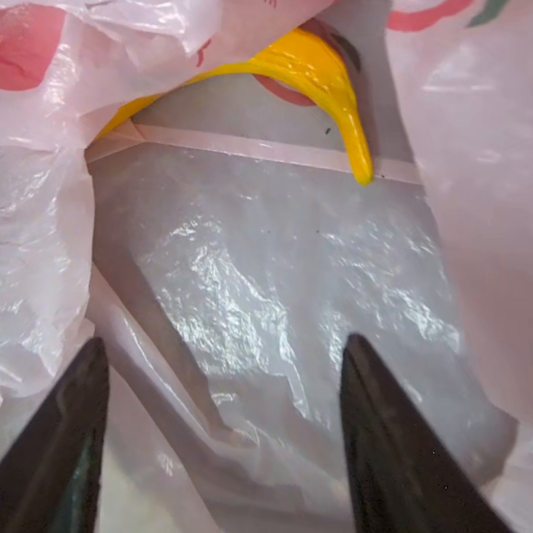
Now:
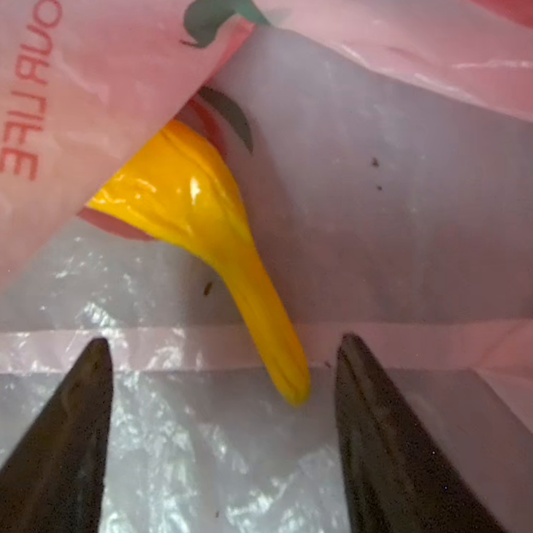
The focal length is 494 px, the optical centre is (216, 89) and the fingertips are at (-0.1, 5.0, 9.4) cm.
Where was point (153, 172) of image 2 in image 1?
[315, 62]
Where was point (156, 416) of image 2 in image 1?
[293, 184]
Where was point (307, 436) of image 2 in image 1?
[368, 203]
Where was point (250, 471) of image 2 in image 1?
[338, 217]
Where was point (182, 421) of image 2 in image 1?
[306, 189]
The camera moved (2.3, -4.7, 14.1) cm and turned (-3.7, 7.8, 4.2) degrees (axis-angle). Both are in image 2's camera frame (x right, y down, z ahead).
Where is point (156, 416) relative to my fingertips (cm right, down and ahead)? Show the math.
Match in image 1: (293, 184)
Lens distortion: small
Without the rotation = (293, 184) rotated by (3.7, -7.8, -4.2) degrees = (230, 147)
Parallax in y = 147 - 416 = -269 px
Pixels from centre = 147 - 89 = 58 px
Depth = (focal length * move down - pixels from centre * move ahead) / parallax = (494 * (-4.7) - 58 * 14.1) / (-269) = (-2321.8 - 817.8) / (-269) = -3139.6 / (-269) = 11.7 cm
Right of the camera ≈ -1.4 cm
Down from the camera ≈ 7.3 cm
From the fingertips = (right, down, depth) - fingertips = (-1.4, 7.3, 11.7) - (-0.1, 5.0, 9.4) = (-1.3, 2.3, 2.3) cm
Between the fingers? no
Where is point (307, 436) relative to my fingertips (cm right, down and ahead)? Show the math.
Match in image 1: (368, 203)
Lens distortion: small
Without the rotation = (368, 203) rotated by (3.7, -7.8, -4.2) degrees = (302, 158)
Parallax in y = 158 - 436 = -278 px
Pixels from centre = 158 - 89 = 69 px
Depth = (focal length * move down - pixels from centre * move ahead) / parallax = (494 * (-4.7) - 69 * 14.1) / (-278) = (-2321.8 - 972.9) / (-278) = -3294.7 / (-278) = 11.9 cm
Right of the camera ≈ 2.2 cm
Down from the camera ≈ 7.9 cm
From the fingertips = (right, down, depth) - fingertips = (2.2, 7.9, 11.9) - (-0.1, 5.0, 9.4) = (2.3, 2.9, 2.5) cm
Between the fingers? no
